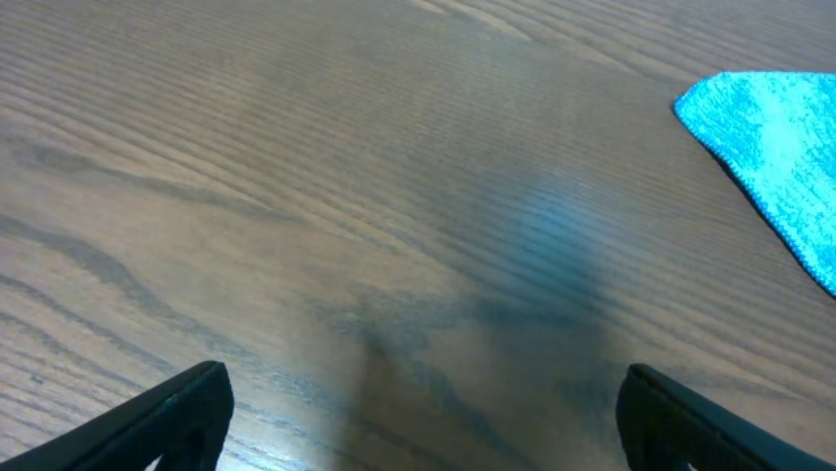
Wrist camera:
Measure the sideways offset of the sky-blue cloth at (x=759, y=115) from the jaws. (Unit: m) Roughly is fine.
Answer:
0.21 m right.
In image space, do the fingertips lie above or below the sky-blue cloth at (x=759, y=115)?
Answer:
Below.
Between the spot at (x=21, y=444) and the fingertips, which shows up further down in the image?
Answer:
The spot at (x=21, y=444).
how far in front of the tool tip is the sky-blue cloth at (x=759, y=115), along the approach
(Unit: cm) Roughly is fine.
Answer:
About 20 cm.
